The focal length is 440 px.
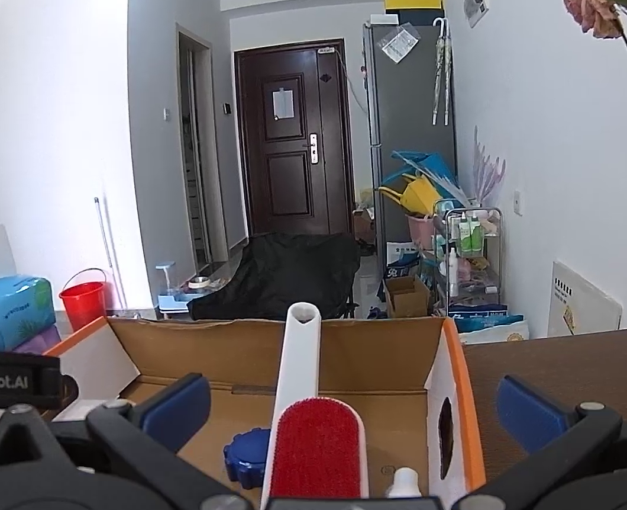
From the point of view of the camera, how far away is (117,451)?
2.68 inches

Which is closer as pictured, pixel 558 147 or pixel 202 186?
pixel 558 147

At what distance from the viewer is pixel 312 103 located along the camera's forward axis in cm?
439.1

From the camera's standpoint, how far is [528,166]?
4.690 feet

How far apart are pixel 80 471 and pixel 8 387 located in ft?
0.289

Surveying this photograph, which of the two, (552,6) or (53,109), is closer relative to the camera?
(552,6)

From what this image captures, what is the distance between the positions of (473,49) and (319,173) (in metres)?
2.662

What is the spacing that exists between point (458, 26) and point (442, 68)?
35.5 cm

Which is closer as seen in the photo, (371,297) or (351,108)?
(371,297)

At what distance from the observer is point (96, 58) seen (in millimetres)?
2359

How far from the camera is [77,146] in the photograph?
249.9 centimetres

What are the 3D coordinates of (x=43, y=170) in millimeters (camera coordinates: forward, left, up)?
(2564, 1855, 587)

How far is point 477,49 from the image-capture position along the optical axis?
1.928 meters

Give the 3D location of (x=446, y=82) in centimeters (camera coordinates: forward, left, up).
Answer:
(260.3, -83.9, 112.3)

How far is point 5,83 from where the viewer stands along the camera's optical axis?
2.457m

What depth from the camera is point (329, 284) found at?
5.053ft

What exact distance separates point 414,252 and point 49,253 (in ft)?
8.135

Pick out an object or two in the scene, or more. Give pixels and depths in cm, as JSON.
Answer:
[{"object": "blue cap", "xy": [246, 456], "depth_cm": 26.3}]
